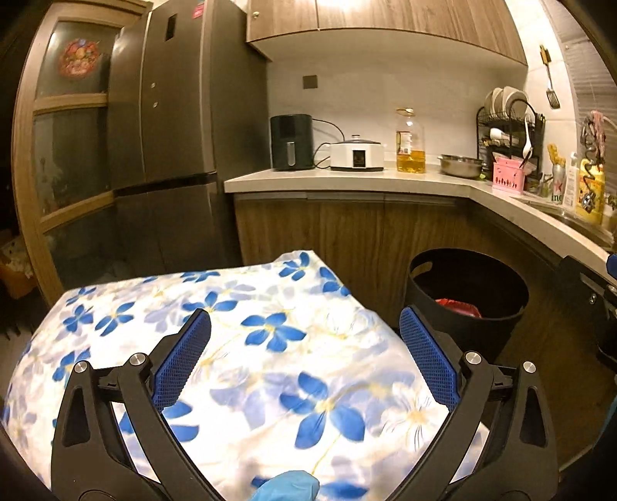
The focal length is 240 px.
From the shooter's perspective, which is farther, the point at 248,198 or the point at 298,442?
the point at 248,198

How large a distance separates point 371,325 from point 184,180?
842 millimetres

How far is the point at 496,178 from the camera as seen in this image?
2.312 ft

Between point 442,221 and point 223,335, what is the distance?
841 millimetres

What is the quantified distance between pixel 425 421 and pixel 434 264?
0.311 meters

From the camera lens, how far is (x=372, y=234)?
0.884 meters

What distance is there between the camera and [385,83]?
107.8cm

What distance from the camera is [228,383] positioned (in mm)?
235

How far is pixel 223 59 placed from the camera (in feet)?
2.372

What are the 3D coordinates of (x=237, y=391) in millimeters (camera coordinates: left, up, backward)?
(79, -169, -226)

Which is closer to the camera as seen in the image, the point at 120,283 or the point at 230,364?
the point at 230,364

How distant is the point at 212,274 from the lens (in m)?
0.507

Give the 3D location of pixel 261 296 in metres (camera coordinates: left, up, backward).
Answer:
(0.083, -0.097, -0.431)

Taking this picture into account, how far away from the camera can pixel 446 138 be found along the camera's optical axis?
1119 millimetres

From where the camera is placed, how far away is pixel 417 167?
1033 millimetres

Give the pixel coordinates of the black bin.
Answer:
[463,308]

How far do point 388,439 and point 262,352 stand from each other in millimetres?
193
